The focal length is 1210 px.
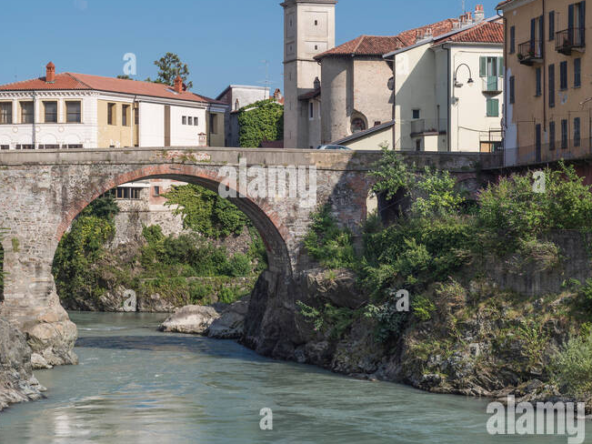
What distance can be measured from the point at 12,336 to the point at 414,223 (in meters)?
15.7

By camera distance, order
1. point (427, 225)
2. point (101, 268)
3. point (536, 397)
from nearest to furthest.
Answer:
point (536, 397) < point (427, 225) < point (101, 268)

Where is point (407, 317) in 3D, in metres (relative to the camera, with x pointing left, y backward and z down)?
(-4.14, -45.04, 3.52)

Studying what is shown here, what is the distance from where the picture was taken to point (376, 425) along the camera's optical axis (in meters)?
35.0

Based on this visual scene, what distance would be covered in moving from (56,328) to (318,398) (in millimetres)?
13876

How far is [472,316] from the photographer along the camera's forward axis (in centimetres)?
4171

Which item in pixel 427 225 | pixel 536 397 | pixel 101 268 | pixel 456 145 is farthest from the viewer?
pixel 101 268

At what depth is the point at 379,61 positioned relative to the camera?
7674 centimetres

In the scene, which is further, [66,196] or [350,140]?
[350,140]

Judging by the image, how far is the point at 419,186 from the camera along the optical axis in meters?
49.5

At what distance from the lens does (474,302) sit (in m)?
42.2

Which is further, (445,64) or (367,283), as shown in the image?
(445,64)

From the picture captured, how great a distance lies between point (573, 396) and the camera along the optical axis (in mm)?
37039

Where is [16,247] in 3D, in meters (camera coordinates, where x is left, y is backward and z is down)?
(11.44, -49.49, 1.06)

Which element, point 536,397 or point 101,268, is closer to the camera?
point 536,397

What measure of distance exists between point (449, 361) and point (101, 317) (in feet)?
118

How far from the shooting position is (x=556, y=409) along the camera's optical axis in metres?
36.6

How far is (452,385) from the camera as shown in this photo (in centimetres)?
4093

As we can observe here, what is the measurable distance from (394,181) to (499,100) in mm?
14428

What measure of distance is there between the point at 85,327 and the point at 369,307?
2434cm

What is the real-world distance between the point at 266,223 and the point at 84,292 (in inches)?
1200

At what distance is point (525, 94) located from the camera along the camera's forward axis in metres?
51.3

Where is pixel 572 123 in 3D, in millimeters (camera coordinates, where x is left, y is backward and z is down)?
(-10642, -47025, -3799)
